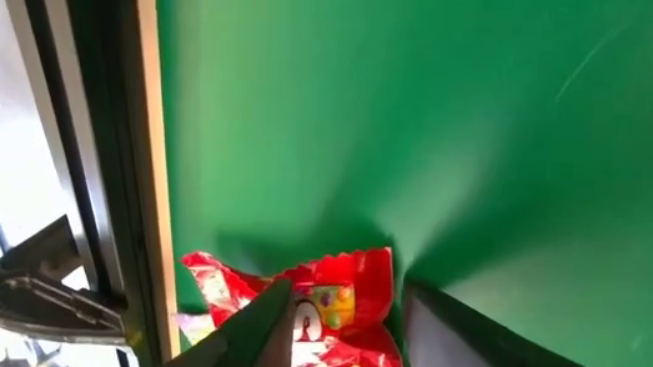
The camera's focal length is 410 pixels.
(1) which direction should the robot hand go, and how much, to face the red packet at [343, 362] straight on
(in cm)
Solution: left: 0.3 cm, down: 1.3 cm
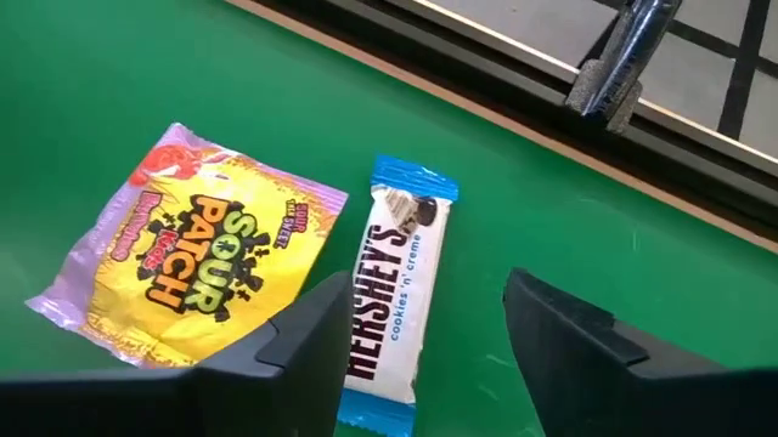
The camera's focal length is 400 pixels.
(2) which direction should the robot hand go, and how much, to face the white-and-blue candy bar at [395, 302] straight on
(in cm)
Solution: left: 1.1 cm, down: 1.8 cm
